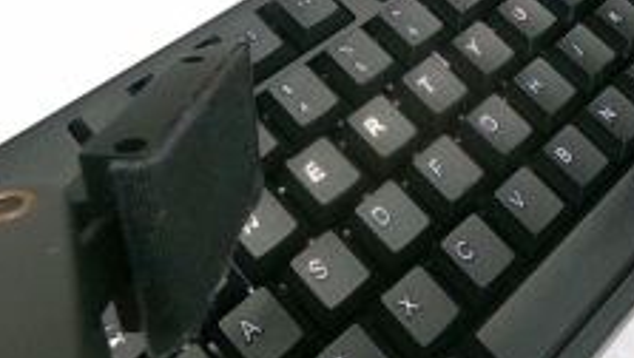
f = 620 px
### How far does the camera sit from pixel 305,220? I need it in mm. Return JSON.
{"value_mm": 147}

### Pixel 172,291: more than 100 millimeters from the lens or not? Return JSON.
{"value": false}

### Find the depth of pixel 305,259. I need it in mm. Return JSON.
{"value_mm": 139}

### Distance from pixel 379,268 to pixel 305,220? I need it in mm. Return JSON.
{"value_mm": 21}

